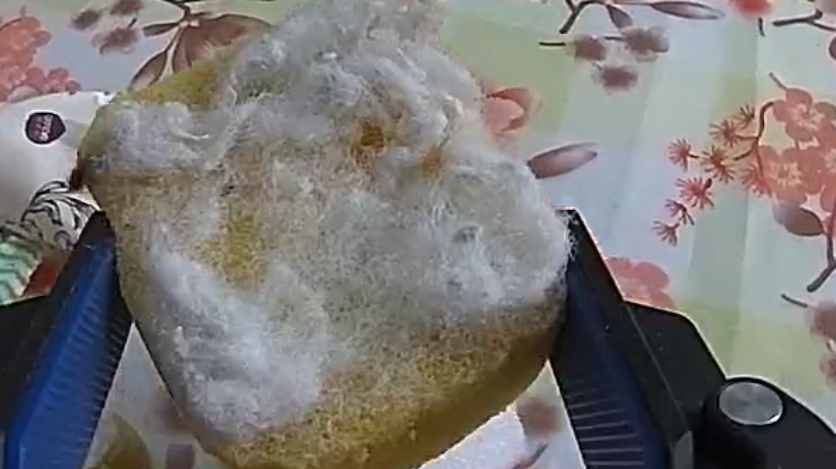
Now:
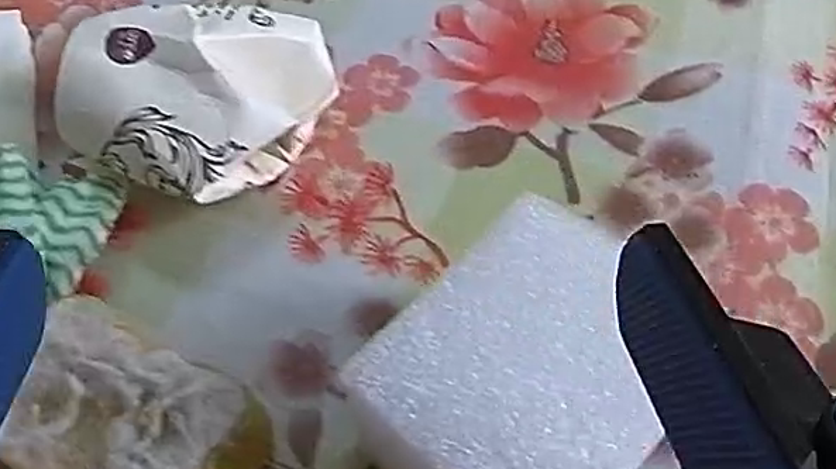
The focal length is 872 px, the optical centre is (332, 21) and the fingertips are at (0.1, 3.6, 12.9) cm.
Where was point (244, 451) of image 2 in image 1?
out of view
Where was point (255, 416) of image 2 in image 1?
[130, 447]
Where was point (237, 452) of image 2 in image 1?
out of view
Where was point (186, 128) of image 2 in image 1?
[88, 200]
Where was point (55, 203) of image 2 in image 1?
out of view
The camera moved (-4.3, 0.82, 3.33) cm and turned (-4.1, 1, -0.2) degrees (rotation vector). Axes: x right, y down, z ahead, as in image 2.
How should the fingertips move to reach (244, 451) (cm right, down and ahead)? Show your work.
Match in image 1: out of view, so can't triangulate
Depth ~ 18.6 cm
Right of the camera ~ -2.1 cm
Down from the camera ~ 10.1 cm
From the fingertips = (right, down, depth) - fingertips = (-2.1, 10.1, 18.6) - (0.1, 3.6, 12.9) = (-2.2, 6.5, 5.7) cm
Between the fingers? no
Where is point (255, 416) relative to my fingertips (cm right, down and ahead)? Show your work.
Match in image 1: (130, 447)
Lens distortion: too large to triangulate
Depth ~ 19.1 cm
Right of the camera ~ -1.8 cm
Down from the camera ~ 9.4 cm
From the fingertips = (right, down, depth) - fingertips = (-1.8, 9.4, 19.1) - (0.1, 3.6, 12.9) = (-1.9, 5.8, 6.2) cm
Between the fingers? no
